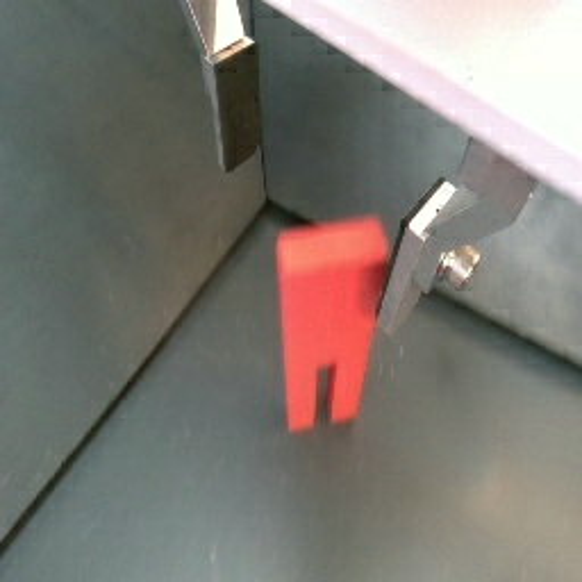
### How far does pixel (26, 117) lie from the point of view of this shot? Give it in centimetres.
19.4 centimetres.

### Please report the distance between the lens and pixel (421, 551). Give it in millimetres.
173 millimetres.

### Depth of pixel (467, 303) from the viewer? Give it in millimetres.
232 millimetres.

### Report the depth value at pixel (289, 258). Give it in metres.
0.131 metres.

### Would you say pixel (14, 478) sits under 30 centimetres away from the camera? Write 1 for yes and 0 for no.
1

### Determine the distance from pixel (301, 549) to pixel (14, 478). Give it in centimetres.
14.7 centimetres.

